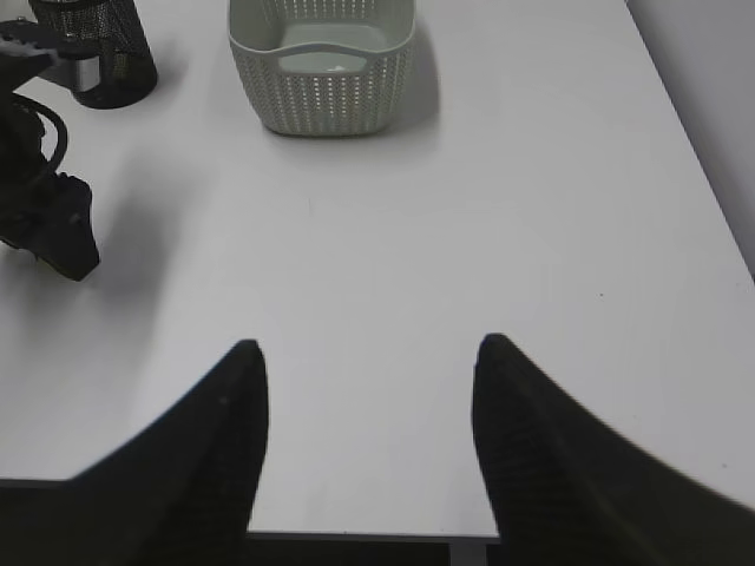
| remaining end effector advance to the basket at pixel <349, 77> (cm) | 35.1 |
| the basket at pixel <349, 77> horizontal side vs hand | left |
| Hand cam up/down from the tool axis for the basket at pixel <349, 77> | up |
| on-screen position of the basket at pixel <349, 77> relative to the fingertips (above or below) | above |
